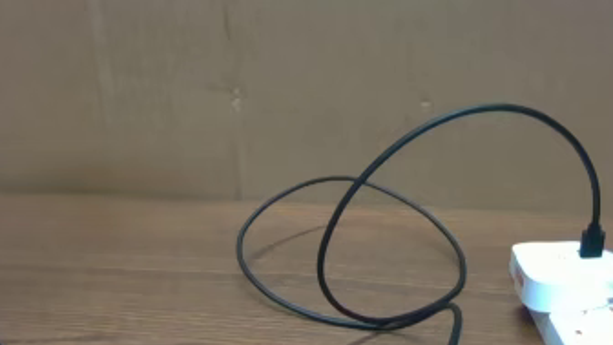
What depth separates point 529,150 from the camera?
1.936ft

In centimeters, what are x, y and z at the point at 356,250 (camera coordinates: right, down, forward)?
(4.6, 7.2, 53.8)

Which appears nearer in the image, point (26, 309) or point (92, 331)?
point (92, 331)

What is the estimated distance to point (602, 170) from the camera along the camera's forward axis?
0.585m

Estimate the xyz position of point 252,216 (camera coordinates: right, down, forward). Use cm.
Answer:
(-5.4, 4.5, 60.2)

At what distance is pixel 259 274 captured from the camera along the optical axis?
503 mm

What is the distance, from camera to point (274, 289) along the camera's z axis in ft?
1.576

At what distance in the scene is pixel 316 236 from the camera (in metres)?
0.568

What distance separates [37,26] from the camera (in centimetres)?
62.9

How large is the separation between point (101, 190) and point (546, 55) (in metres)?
0.496

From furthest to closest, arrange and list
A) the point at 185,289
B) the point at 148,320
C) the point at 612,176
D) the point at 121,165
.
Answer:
the point at 121,165 → the point at 612,176 → the point at 185,289 → the point at 148,320

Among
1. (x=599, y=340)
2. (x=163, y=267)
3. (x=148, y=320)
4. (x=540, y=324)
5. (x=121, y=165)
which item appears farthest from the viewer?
(x=121, y=165)

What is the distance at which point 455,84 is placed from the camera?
22.84 inches

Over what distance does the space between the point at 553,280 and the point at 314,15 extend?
1.087 ft

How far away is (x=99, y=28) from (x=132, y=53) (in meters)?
0.041

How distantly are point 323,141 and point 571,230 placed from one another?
0.260 metres

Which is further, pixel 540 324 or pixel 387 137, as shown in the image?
pixel 387 137

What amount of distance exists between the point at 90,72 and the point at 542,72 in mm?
457

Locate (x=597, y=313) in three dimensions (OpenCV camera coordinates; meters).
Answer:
(0.195, 0.094, 0.387)

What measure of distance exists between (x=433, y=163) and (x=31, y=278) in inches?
15.56

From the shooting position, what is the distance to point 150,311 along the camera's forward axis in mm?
456

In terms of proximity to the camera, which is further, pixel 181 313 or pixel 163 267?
pixel 163 267

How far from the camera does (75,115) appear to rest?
25.91 inches
